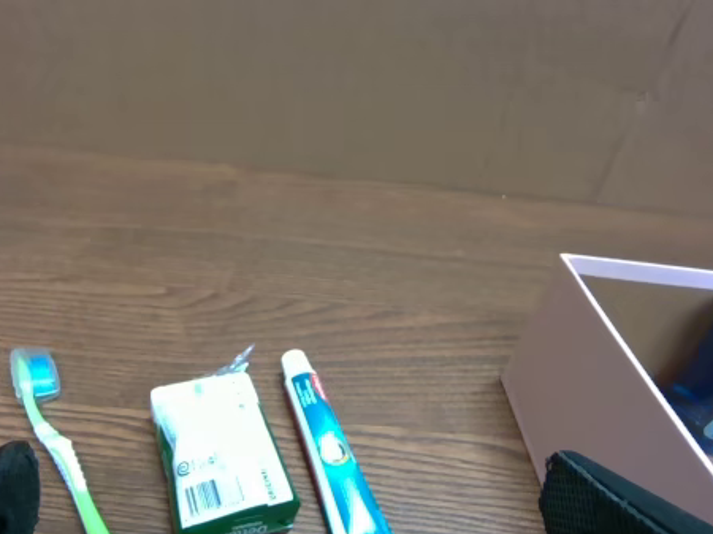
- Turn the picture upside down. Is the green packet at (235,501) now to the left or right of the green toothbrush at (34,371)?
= left
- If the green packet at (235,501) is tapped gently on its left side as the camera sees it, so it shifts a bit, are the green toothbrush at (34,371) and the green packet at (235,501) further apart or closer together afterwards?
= further apart
